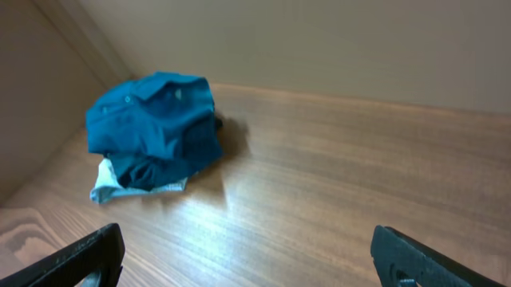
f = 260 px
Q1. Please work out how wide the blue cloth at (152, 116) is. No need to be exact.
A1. 27 cm

